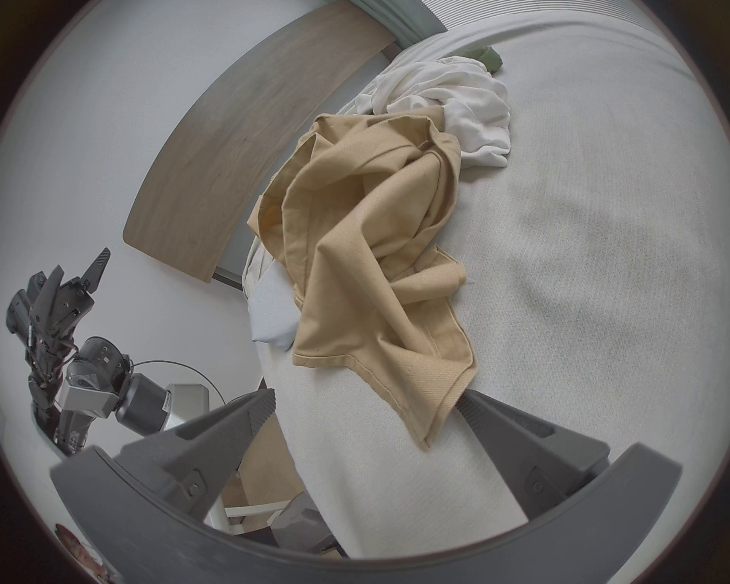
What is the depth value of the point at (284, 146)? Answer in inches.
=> roughly 23.1 inches
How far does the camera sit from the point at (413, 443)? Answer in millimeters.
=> roughly 100 millimeters
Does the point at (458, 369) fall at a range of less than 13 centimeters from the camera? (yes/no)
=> yes
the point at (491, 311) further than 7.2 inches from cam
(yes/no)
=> no
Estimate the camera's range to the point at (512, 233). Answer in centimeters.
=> roughly 10.6 centimeters
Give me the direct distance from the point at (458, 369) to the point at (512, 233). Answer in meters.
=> roughly 0.094 meters
